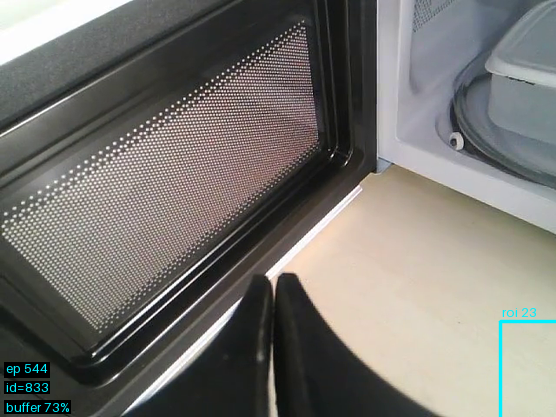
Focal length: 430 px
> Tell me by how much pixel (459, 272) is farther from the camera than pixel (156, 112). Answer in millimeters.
The gap is 112 millimeters.
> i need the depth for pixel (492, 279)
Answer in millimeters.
346 millimeters, roughly.
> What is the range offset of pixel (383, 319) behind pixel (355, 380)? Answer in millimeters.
About 266 millimeters further away.
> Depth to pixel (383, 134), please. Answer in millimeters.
It's roughly 398 millimeters from the lens.
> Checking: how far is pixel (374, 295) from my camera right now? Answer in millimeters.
That's 352 millimeters.
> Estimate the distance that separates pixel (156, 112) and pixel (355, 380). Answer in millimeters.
205 millimeters
